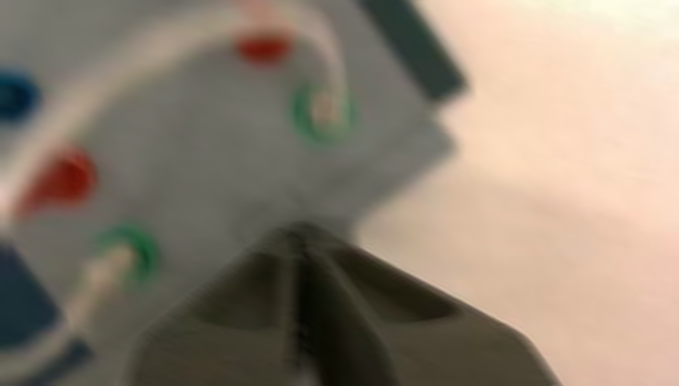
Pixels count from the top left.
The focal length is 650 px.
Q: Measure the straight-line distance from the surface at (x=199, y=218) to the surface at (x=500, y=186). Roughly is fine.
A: The surface at (x=199, y=218) and the surface at (x=500, y=186) are 108 mm apart.
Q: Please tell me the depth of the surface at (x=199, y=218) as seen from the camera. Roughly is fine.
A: The z-distance from the camera to the surface at (x=199, y=218) is 226 mm.
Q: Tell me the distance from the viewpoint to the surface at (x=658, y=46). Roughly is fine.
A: Along the camera's viewing axis, the surface at (x=658, y=46) is 238 mm out.
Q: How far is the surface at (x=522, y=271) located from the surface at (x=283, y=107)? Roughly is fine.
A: Taking depth into account, the surface at (x=522, y=271) and the surface at (x=283, y=107) are 105 mm apart.
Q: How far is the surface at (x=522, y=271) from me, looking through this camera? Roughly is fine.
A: The surface at (x=522, y=271) lies at roughly 248 mm from the camera.
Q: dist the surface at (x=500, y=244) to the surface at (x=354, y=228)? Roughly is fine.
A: The estimated distance from the surface at (x=354, y=228) to the surface at (x=500, y=244) is 53 mm.
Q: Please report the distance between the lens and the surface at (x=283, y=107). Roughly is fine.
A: From the lens, the surface at (x=283, y=107) is about 223 mm away.
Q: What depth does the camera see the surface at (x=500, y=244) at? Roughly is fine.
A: The estimated depth of the surface at (x=500, y=244) from the camera is 245 mm.
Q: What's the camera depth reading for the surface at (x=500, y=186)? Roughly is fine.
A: From where the picture was taken, the surface at (x=500, y=186) is about 242 mm away.
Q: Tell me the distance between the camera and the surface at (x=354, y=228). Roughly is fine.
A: The surface at (x=354, y=228) sits 239 mm from the camera.
